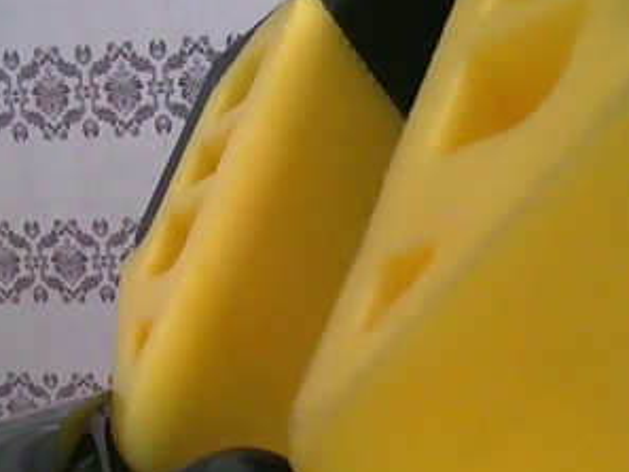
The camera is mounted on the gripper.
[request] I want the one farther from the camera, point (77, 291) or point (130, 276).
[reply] I'd go with point (77, 291).
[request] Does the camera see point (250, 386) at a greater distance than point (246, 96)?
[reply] no
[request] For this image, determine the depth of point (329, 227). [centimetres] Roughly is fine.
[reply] I'd estimate 10 cm.
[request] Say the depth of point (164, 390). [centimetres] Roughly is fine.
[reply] I'd say 8 cm.
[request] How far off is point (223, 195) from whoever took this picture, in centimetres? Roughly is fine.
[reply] Around 9 cm.
